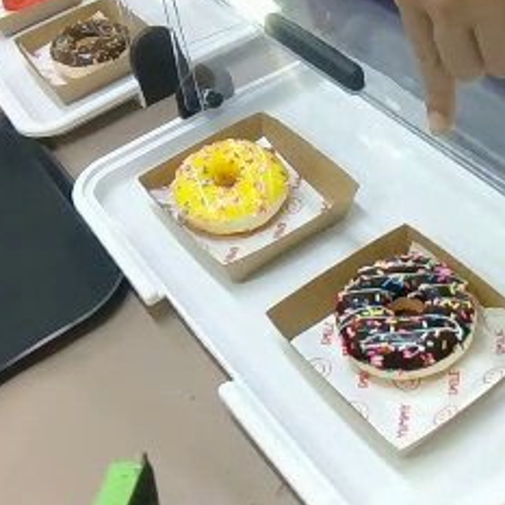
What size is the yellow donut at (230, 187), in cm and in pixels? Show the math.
Actual size: about 8.9 cm
Opposite edges: (181, 212), (280, 162)
Size in pixels = sqrt((280 - 181)^2 + (212 - 162)^2) = 111 px
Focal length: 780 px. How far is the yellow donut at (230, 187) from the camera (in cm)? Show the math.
Depth = focal length * actual size / size in pixels = 780 * 8.9 / 111 = 62.5 cm
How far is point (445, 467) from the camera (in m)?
0.467
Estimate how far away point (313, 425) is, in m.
0.497
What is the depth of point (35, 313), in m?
0.592
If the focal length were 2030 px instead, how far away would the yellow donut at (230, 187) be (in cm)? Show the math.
Depth = focal length * actual size / size in pixels = 2030 * 8.9 / 111 = 162.8 cm
